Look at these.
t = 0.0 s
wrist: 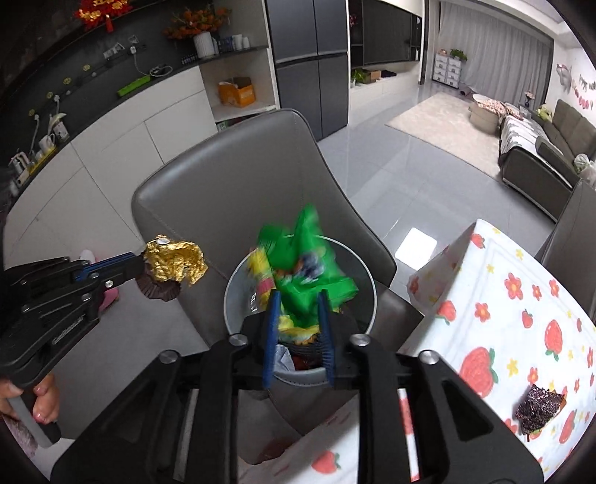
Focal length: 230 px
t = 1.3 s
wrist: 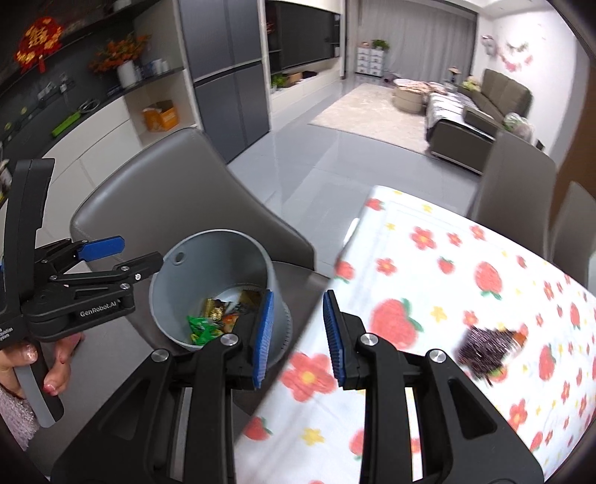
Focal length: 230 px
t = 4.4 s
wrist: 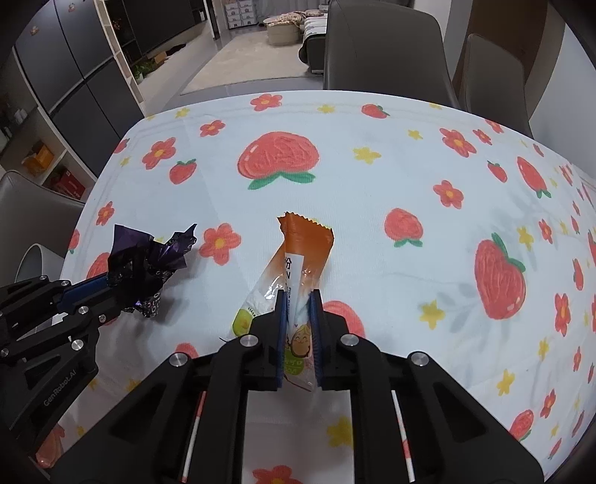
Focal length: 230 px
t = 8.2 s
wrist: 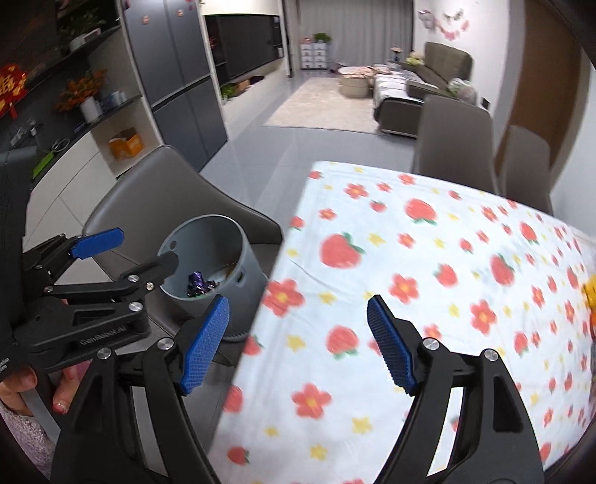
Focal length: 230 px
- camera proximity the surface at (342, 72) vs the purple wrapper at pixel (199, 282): the purple wrapper at pixel (199, 282)
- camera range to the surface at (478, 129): 677 millimetres
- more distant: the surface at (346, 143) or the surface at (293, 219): the surface at (346, 143)
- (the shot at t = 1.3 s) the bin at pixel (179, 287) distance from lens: 426 millimetres
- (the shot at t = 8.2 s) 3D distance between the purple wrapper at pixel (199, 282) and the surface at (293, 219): 337 millimetres
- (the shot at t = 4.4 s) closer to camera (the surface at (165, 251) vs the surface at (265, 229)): the surface at (165, 251)
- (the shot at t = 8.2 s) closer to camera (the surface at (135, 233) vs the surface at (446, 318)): the surface at (446, 318)
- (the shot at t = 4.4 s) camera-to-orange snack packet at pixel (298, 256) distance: 117 millimetres
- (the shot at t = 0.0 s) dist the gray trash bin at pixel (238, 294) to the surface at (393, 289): 934 millimetres
